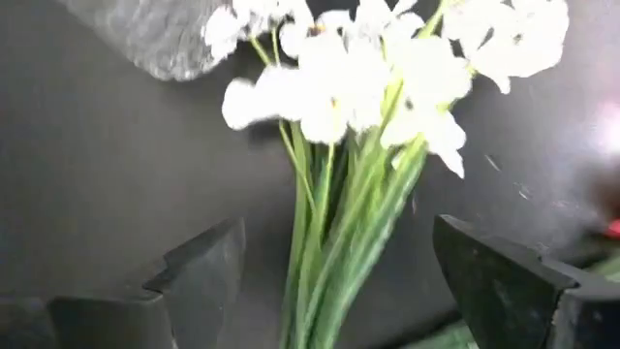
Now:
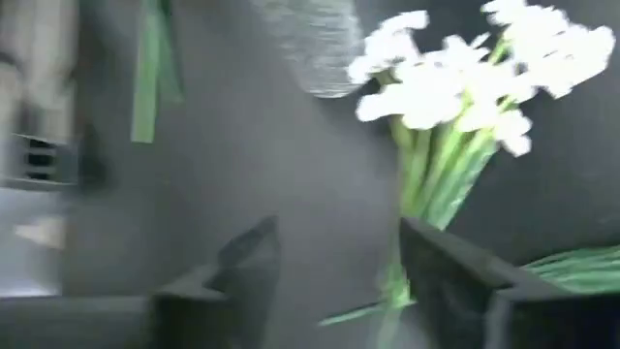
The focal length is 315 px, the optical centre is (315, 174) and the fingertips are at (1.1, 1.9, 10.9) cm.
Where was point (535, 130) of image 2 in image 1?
[468, 143]
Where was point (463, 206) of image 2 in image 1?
[380, 257]
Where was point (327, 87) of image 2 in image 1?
[171, 60]
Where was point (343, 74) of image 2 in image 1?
[196, 38]
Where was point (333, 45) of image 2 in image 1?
out of view
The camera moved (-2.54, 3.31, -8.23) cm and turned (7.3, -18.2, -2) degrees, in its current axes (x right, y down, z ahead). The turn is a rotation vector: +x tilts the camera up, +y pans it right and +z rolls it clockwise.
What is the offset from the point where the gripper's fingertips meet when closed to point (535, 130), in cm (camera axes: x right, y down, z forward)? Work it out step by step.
In image 1: (468, 143)
Lens distortion: small
With the camera's turn undone = (468, 143) rotated by (-7.3, 18.2, 2) degrees = (620, 190)
Parallax in x = 620 - 535 = 85 px
Pixels from centre = 620 - 315 = 305 px
Depth = (focal length * move right - pixels from centre * move ahead) / parallax = (315 * (-2.54) - 305 * (-8.23)) / 85 = (-800.1 - (-2510.15)) / 85 = 1710.05 / 85 = 20.1 cm
Right of the camera ~ 14.2 cm
Down from the camera ~ -2.8 cm
From the fingertips = (right, down, depth) - fingertips = (14.2, -2.8, 20.1) - (1.1, 1.9, 10.9) = (13.1, -4.7, 9.2) cm
Is that point where the fingertips would close? no
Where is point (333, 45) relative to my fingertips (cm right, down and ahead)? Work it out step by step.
In image 1: out of view, so can't triangulate
Estimated depth ~ 22.2 cm
Right of the camera = (x - centre x) * depth / focal length = (333 - 315) * 22.2 / 315 = 1.3 cm
Down from the camera = (y - centre y) * depth / focal length = (45 - 174) * 22.2 / 315 = -9.1 cm
From the fingertips = (right, down, depth) - fingertips = (1.3, -9.1, 22.2) - (1.1, 1.9, 10.9) = (0.2, -11.0, 11.3) cm
Is that point where the fingertips would close? no
